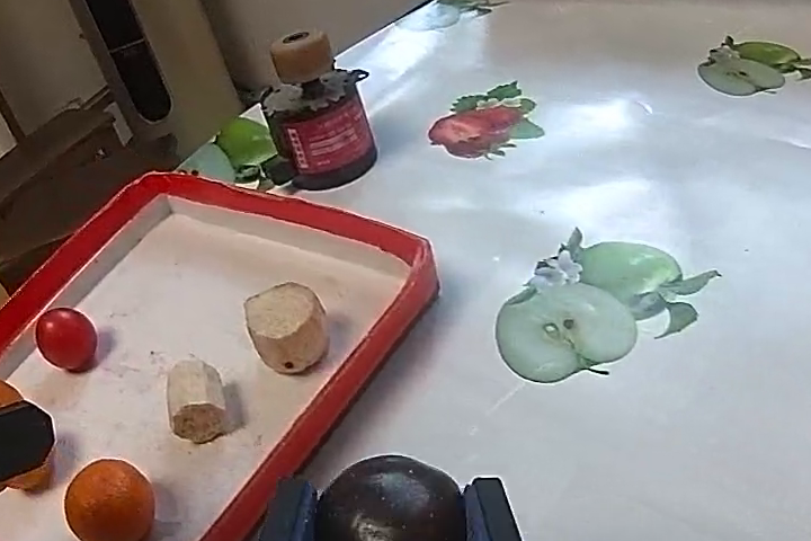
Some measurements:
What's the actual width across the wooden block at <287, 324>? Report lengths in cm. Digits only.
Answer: 3.2
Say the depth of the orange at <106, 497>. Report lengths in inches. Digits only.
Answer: 9.4
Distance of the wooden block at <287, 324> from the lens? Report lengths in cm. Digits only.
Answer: 28.1
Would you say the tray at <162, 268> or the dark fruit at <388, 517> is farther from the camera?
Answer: tray
